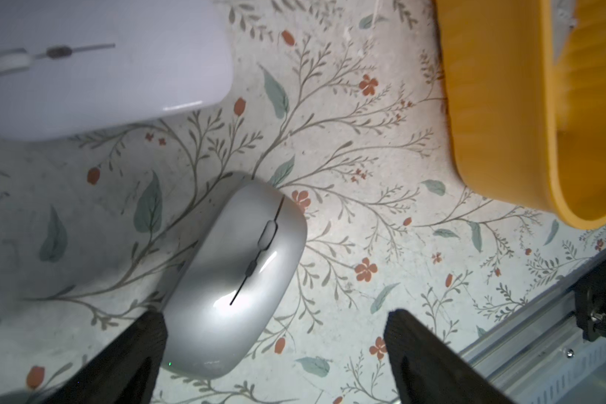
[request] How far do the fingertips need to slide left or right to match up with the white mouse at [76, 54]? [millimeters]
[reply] Approximately 78 millimeters to the left.
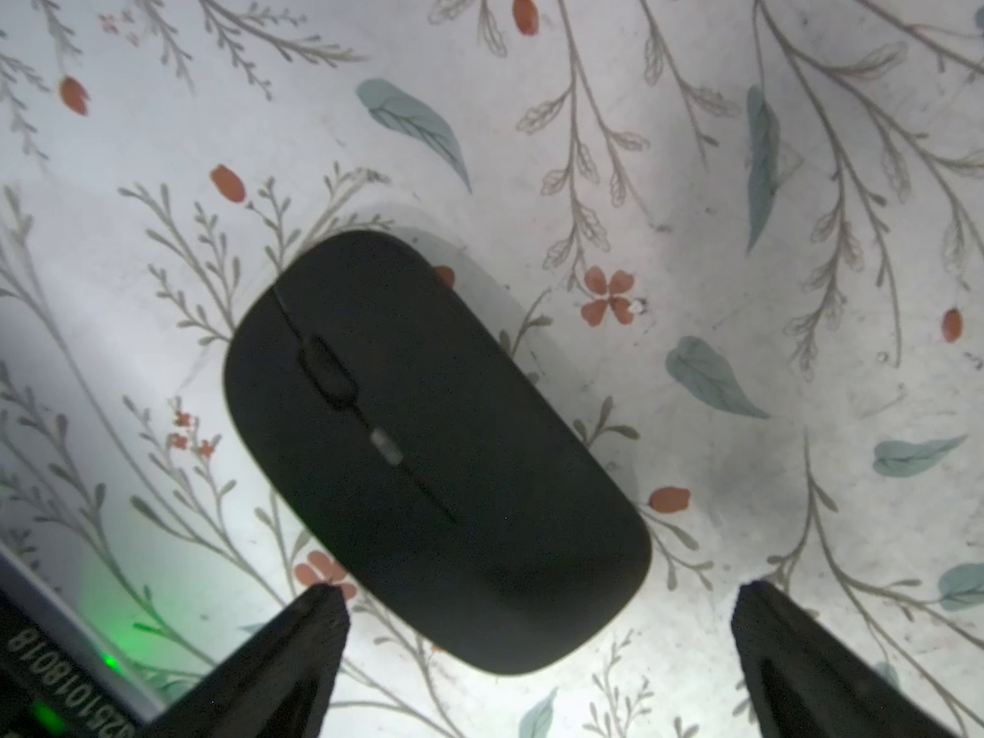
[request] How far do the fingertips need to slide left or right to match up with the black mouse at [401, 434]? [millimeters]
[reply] Approximately 28 millimeters to the left.
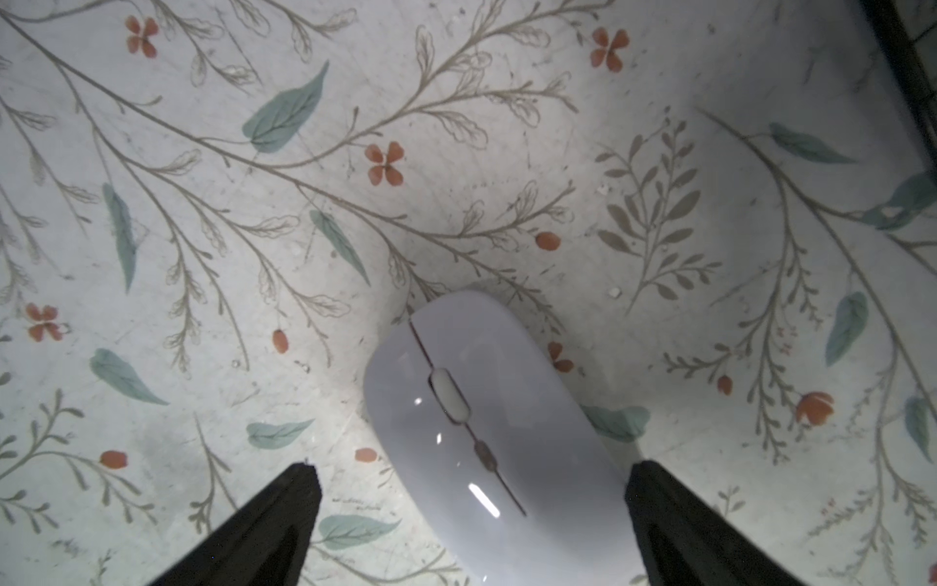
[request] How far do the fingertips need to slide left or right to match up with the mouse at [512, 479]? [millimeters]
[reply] Approximately 12 millimeters to the right.
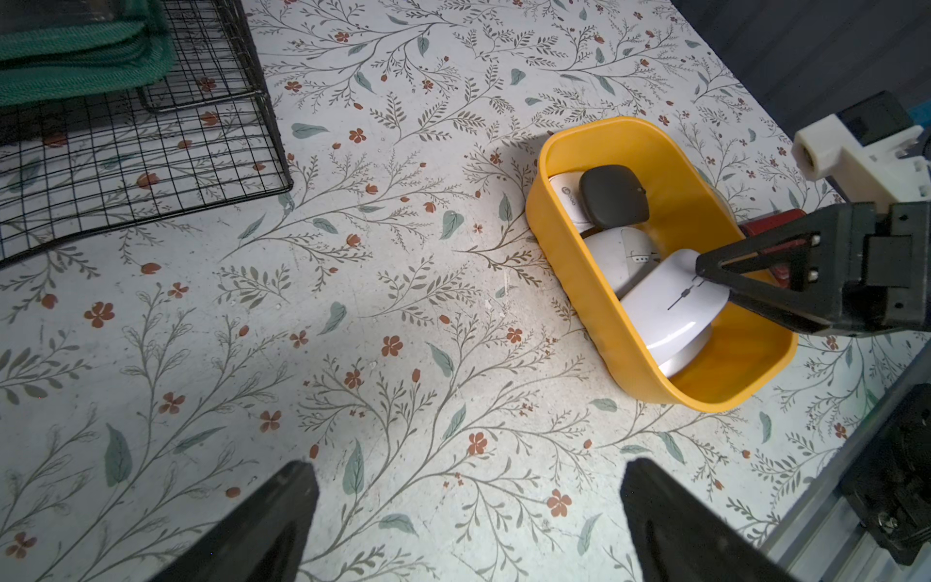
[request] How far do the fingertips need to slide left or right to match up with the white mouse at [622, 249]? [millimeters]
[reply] Approximately 138 millimeters to the right.
